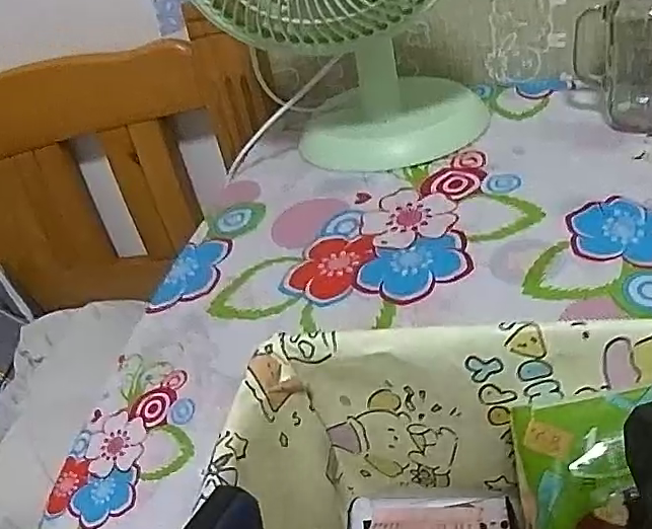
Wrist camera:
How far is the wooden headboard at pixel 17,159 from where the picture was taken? 78.2 centimeters
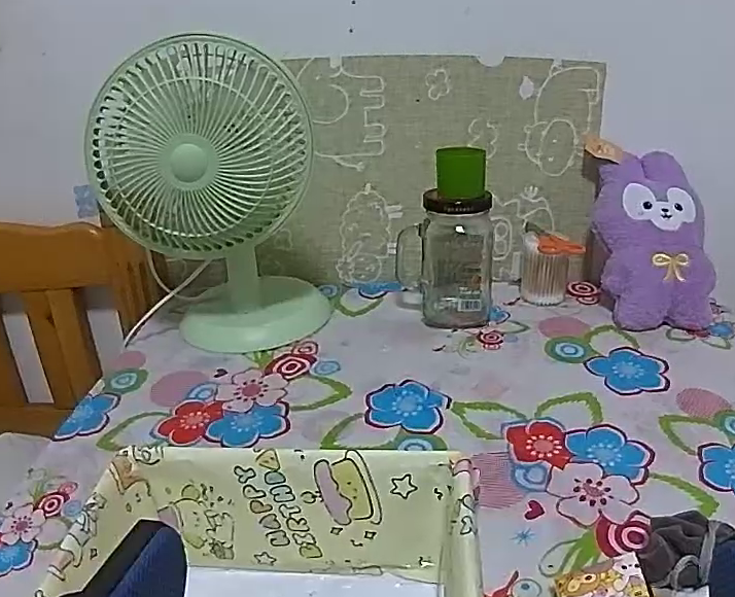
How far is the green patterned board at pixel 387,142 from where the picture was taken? 75.3 centimeters
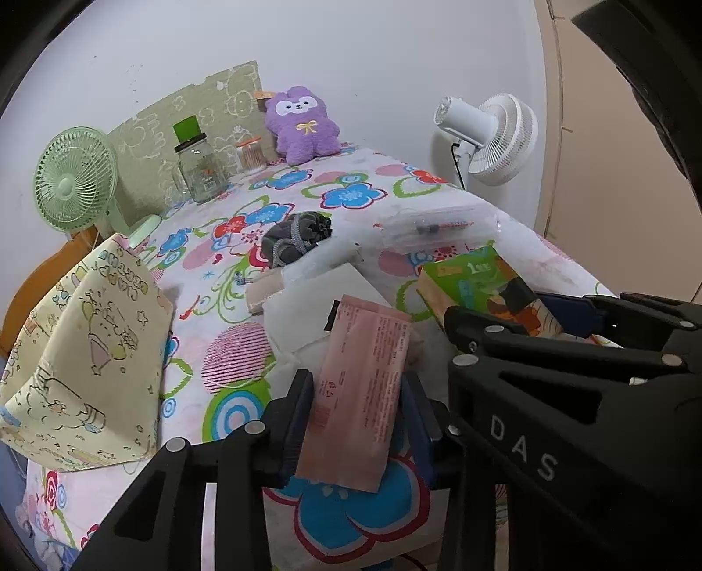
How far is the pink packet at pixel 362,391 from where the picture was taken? 11.7 centimeters
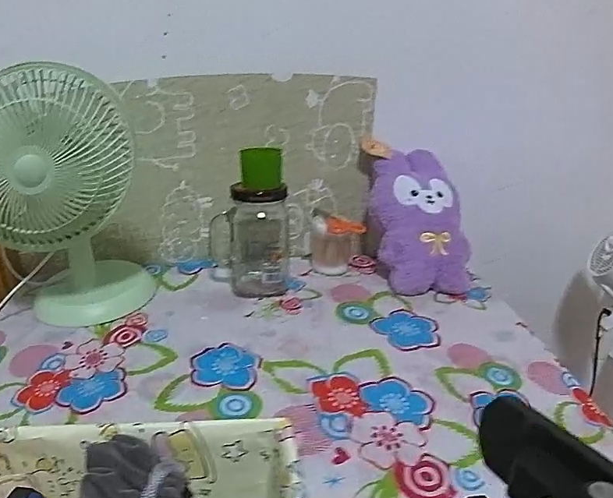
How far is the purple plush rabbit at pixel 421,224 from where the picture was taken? 64.7 centimeters
